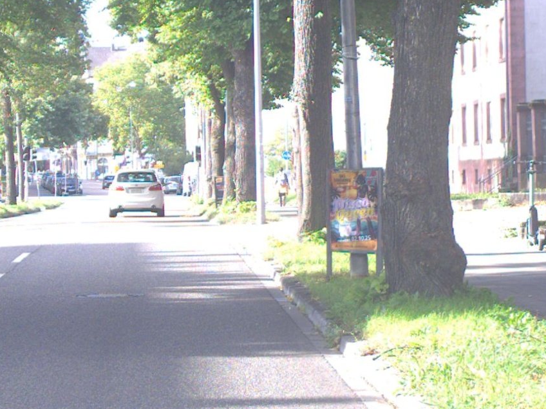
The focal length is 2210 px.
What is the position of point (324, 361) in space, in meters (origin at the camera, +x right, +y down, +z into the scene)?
(0.38, 1.16, 16.38)

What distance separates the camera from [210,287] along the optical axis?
2531 cm

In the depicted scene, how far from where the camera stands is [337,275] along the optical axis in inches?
974

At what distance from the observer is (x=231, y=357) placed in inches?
673

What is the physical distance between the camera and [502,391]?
1276cm

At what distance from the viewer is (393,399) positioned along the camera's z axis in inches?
546

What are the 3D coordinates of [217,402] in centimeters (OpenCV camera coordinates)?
(-34, 122, 1370)

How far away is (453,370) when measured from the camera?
13.8 metres

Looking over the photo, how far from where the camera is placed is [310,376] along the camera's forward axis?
1539cm

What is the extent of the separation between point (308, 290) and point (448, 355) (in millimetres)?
9376

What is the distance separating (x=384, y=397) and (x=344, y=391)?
1.58 ft

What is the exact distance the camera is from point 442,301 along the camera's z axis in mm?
17722

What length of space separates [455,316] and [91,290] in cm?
861

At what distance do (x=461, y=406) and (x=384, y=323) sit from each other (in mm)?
5372

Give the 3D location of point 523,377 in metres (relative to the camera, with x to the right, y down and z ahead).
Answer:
(1.51, 1.04, 13.39)

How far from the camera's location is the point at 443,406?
495 inches
